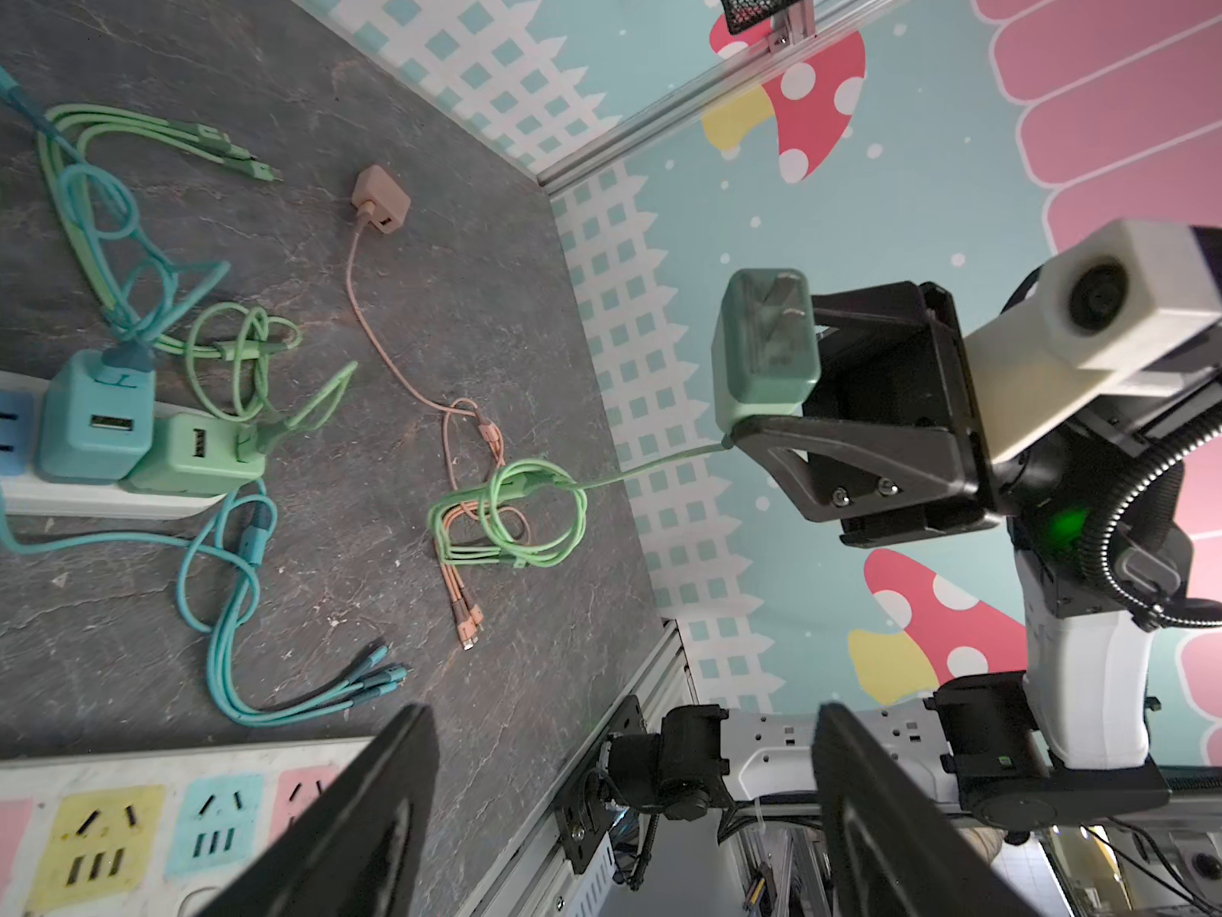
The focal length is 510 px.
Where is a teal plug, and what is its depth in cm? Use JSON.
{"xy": [99, 396], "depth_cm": 20.3}
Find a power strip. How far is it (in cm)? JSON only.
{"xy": [12, 444], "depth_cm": 21.0}
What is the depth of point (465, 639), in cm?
43.6
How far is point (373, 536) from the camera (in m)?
0.384
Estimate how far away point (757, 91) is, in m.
0.766
